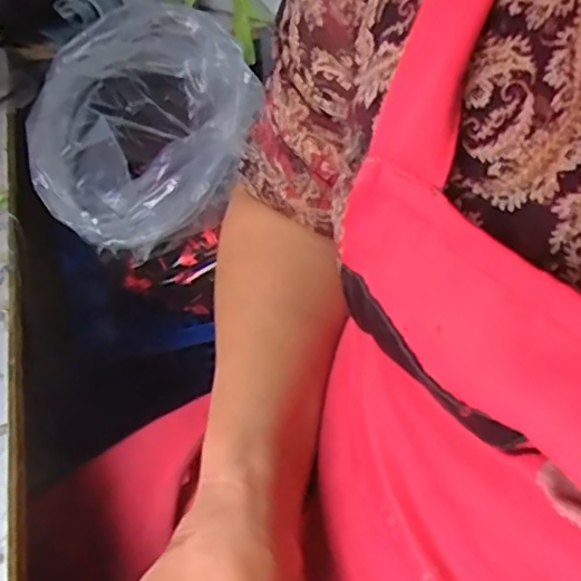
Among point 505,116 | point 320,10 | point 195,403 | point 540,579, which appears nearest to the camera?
point 505,116

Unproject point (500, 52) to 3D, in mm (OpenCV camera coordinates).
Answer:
(61, -69, 195)

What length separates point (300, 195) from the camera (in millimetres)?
360

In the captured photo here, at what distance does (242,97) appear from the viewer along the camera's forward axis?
2.218ft

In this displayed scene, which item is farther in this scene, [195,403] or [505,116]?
[195,403]

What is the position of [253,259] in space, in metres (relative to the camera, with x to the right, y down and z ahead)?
(-0.020, -0.017, 0.371)

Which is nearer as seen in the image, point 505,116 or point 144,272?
point 505,116

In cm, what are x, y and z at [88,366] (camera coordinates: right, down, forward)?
(-21.8, 8.2, 72.2)

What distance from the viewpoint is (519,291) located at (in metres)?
0.172

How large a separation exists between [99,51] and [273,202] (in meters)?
0.458

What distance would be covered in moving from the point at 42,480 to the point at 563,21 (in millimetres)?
730

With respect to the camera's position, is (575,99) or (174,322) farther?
(174,322)

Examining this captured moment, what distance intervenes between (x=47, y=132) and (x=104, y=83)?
0.343ft

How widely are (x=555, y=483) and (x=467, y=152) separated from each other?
0.106 metres

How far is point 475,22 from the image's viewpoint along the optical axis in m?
0.187

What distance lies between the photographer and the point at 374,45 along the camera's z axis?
227 mm

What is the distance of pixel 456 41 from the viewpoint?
0.189m

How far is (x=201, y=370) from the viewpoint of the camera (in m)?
0.815

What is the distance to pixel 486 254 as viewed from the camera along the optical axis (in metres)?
0.181

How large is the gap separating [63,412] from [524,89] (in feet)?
2.150

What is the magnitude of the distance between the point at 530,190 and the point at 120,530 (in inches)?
13.33

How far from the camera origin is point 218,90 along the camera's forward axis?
0.650 m

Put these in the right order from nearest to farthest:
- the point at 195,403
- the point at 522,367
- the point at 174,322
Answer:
the point at 522,367 < the point at 195,403 < the point at 174,322
